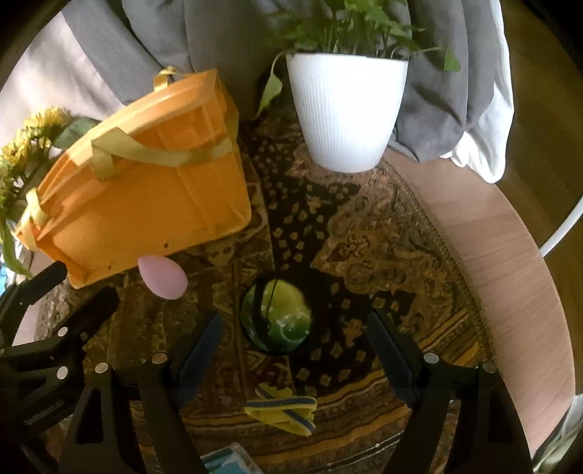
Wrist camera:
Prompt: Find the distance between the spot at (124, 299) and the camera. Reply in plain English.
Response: Measured from the camera, the spot at (124, 299) is 20.1 cm away.

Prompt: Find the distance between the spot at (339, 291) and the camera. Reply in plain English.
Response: Measured from the camera, the spot at (339, 291) is 19.0 cm away.

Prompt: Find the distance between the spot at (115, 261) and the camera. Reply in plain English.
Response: Measured from the camera, the spot at (115, 261) is 21.1 cm away.

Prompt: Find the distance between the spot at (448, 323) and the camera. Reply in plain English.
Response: Measured from the camera, the spot at (448, 323) is 15.9 cm away.

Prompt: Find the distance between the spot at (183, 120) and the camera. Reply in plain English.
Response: Measured from the camera, the spot at (183, 120) is 11.6 cm away.

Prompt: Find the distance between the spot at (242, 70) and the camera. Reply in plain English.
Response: Measured from the camera, the spot at (242, 70) is 25.1 cm away.

